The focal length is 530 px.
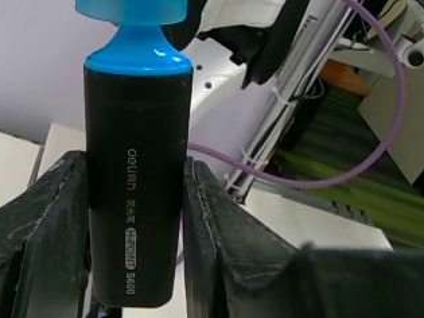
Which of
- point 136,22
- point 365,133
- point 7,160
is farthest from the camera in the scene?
point 365,133

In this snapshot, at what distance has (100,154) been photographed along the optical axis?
0.13 m

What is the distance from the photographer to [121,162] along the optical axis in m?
0.13

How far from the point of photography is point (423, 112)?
11.484 ft

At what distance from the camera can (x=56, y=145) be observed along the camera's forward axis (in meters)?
0.74

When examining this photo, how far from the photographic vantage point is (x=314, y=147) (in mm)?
3257

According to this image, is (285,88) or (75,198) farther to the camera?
(285,88)

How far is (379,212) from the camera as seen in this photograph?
2.97 metres

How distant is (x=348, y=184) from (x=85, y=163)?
304.1 cm

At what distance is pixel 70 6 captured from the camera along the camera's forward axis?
68.0 centimetres

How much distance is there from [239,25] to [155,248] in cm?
46.9

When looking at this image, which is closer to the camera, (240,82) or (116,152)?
(116,152)

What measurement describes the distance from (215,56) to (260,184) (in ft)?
1.39

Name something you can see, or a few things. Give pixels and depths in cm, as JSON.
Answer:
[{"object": "blue-capped highlighter", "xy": [135, 236], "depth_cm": 9.0}]

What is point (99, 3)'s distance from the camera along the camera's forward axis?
116mm

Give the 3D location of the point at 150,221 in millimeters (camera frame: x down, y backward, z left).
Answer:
(11, -97, 11)

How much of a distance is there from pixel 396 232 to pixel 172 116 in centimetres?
293.5

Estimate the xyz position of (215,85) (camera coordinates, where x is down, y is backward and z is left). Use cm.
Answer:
(-7.3, -52.6, -0.3)
